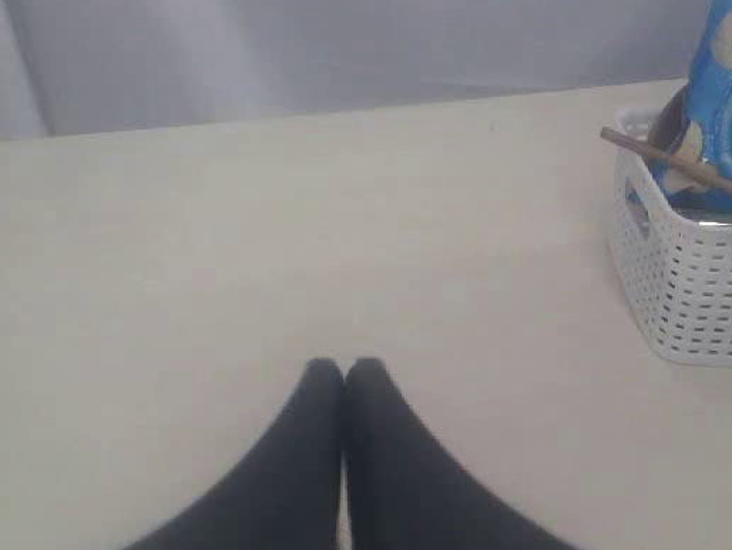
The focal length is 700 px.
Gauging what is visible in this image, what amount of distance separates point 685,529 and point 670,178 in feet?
0.568

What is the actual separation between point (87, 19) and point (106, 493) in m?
0.460

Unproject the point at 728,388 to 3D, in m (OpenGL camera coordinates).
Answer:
(0.190, -0.059, -0.380)

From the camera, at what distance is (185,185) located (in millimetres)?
600

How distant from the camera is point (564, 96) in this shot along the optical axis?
71.7 cm

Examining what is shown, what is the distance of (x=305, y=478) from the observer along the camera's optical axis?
79 millimetres

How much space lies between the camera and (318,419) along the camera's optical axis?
0.095m

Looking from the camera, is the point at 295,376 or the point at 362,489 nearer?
the point at 362,489

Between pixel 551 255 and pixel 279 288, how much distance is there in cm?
18.8

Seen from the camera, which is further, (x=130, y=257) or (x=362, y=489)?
(x=130, y=257)

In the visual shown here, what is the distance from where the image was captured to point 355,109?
711mm

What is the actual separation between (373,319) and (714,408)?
0.190m

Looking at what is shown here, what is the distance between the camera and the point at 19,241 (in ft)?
1.770

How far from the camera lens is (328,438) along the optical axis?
0.090 metres

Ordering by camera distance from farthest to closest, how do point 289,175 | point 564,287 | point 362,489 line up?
point 289,175 > point 564,287 > point 362,489

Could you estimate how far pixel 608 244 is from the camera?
1.621 feet

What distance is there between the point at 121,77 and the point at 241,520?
0.672 meters

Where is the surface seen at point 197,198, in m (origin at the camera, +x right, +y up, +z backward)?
(-0.141, 0.064, -0.580)

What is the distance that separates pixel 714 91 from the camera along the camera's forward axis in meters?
0.355

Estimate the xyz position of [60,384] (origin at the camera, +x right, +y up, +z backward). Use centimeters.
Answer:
(-17.6, -6.3, -40.7)

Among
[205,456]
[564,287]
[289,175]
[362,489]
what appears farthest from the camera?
[289,175]

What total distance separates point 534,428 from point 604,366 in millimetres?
63

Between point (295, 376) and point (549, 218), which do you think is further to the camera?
point (549, 218)
